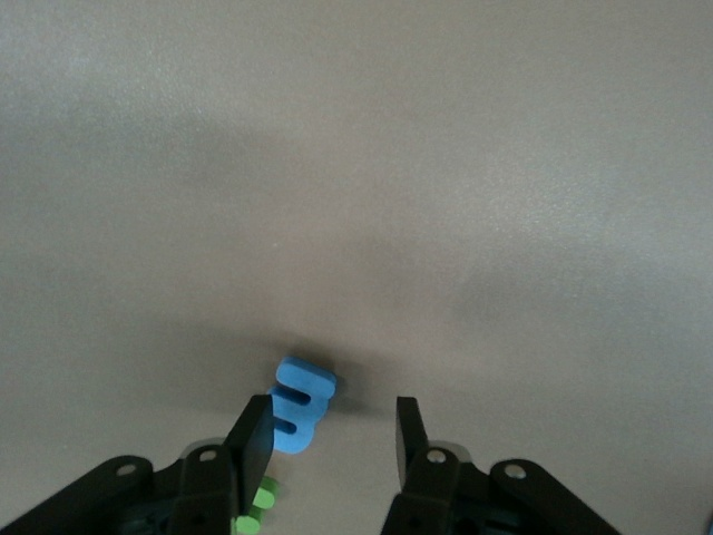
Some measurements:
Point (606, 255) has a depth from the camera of 16.8cm.
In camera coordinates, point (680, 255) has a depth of 16.9cm.
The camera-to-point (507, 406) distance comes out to 17.9cm.
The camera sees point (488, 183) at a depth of 16.1cm.
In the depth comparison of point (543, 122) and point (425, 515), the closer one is point (425, 515).
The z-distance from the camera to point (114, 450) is 17.6cm.
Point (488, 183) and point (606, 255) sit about 5.6cm from each other.
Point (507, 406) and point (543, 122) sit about 11.3cm from each other.
